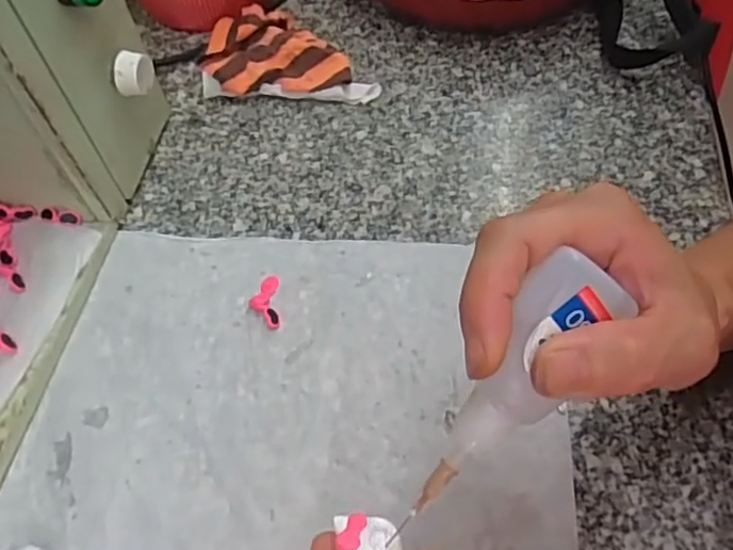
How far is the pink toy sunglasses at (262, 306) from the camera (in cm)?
39.3
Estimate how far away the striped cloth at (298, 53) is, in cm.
50.0
